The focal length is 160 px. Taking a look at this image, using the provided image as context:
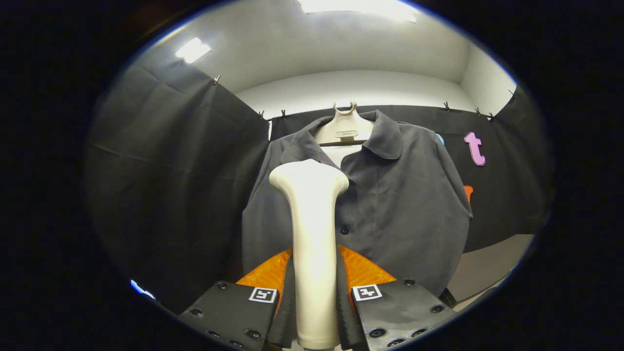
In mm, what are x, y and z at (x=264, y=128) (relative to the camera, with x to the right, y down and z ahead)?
(-470, -539, 1294)

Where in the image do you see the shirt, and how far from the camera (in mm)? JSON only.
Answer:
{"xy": [399, 204], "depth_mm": 237}

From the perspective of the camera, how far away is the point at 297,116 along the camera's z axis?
1348 millimetres

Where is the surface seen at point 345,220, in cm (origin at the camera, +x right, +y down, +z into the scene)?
(4.7, 7.3, 25.3)

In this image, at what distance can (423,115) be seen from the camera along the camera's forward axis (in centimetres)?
93.8

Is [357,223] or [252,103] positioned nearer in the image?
[357,223]

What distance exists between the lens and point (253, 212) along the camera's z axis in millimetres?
291

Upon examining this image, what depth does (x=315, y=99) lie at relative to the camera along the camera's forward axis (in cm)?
173.5

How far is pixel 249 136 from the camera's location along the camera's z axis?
3.432 feet

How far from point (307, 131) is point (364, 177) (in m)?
0.168

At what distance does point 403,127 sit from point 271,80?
2.787 meters

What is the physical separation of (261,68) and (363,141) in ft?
8.823

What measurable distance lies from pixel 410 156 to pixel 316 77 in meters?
2.388

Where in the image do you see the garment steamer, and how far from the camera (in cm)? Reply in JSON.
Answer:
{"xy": [314, 243], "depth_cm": 11.4}

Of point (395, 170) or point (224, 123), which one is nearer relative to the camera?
point (395, 170)

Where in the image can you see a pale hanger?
(345, 127)

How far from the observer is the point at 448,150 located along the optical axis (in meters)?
0.819

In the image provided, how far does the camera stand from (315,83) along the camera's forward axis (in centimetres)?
184.1

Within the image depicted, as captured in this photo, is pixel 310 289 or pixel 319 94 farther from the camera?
pixel 319 94

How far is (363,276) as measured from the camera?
8.5 centimetres
